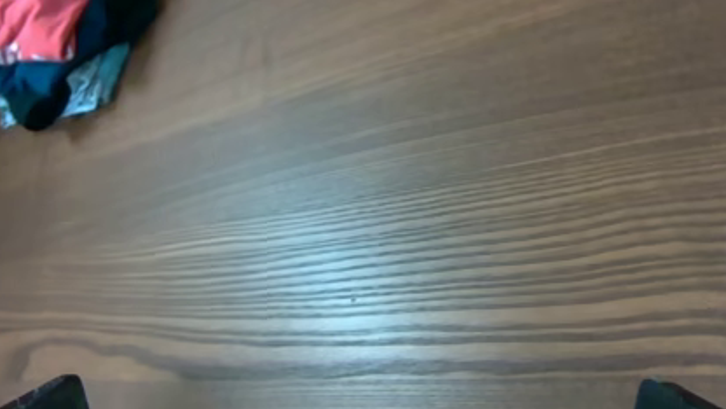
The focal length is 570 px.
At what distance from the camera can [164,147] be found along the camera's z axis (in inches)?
25.43

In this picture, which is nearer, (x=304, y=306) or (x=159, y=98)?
(x=304, y=306)

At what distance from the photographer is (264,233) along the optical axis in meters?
0.522

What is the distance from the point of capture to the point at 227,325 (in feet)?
1.673

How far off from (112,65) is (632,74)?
24.65 inches

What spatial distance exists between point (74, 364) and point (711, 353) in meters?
0.592

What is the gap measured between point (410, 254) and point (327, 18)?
0.893ft

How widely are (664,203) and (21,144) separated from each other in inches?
33.52

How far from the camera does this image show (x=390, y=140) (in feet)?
1.571

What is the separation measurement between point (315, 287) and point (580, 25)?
29.2 centimetres

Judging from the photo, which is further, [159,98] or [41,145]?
[41,145]

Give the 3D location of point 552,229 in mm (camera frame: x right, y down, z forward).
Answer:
(129, 17, 382)

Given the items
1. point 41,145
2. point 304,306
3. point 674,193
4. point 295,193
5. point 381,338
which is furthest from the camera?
point 41,145

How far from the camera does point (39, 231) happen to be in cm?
73.6

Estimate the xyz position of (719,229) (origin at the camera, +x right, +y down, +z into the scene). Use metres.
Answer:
(0.211, 0.015, 0.329)

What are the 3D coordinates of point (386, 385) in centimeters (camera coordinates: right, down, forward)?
(1.7, 13.1, 41.2)

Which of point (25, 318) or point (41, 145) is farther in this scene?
point (41, 145)

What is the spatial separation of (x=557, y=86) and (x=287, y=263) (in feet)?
0.867

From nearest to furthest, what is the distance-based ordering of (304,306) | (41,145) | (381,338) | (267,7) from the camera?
(381,338) < (304,306) < (267,7) < (41,145)

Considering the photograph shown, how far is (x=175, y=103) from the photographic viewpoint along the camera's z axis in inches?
26.02

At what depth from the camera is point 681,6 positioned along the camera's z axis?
15.05 inches

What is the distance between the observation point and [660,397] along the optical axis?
8.8 centimetres

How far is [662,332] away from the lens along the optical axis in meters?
0.329
